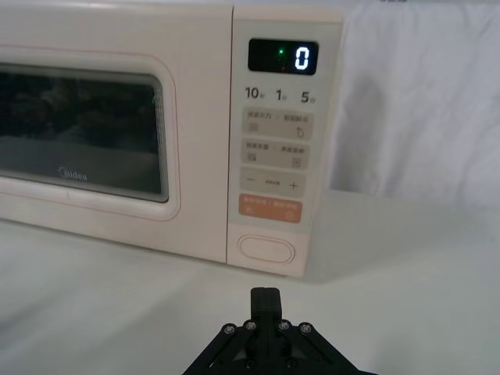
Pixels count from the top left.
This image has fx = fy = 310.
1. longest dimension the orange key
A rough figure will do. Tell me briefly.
Around 0.06 m, longest side.
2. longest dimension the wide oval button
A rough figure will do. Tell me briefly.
About 0.06 m.
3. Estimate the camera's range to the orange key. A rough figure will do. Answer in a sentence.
The camera is 0.29 m from the orange key.
